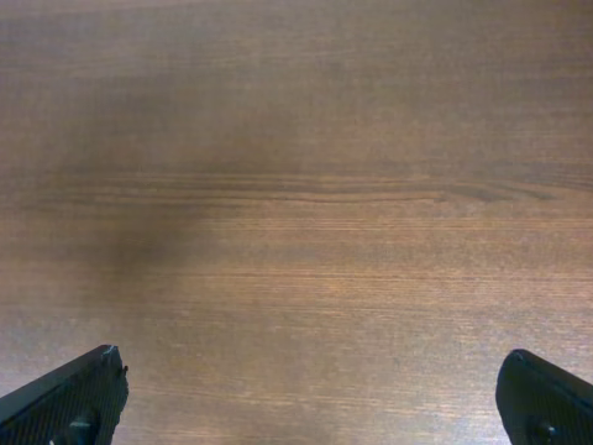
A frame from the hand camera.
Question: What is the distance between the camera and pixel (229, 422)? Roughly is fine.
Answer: 33 cm

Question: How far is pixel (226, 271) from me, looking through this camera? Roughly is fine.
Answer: 38 cm

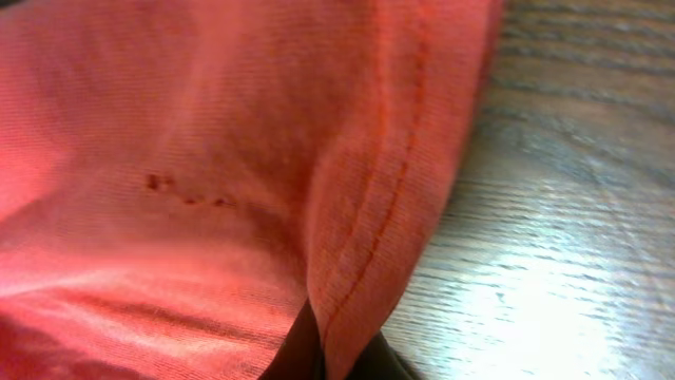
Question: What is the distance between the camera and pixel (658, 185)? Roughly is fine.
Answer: 7 cm

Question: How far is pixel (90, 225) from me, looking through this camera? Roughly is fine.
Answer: 10 cm

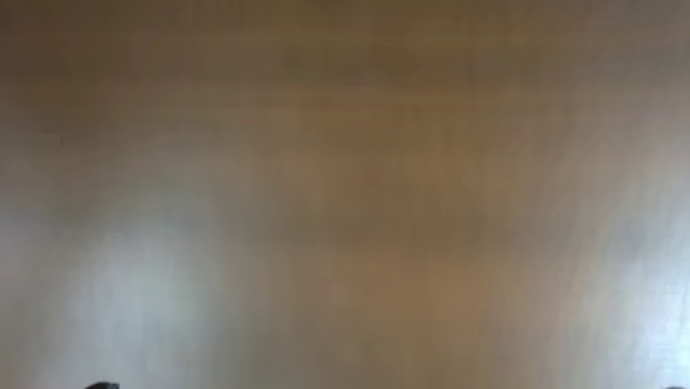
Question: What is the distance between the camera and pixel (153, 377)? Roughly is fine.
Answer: 30 cm

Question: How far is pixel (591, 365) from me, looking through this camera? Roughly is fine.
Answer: 23 cm

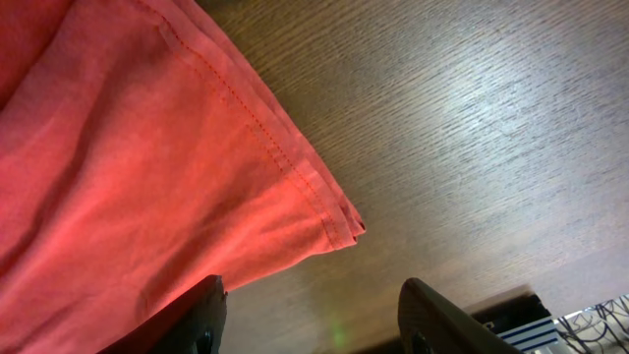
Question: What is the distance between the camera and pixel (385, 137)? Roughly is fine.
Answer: 18 cm

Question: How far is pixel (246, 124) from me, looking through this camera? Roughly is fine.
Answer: 16 cm

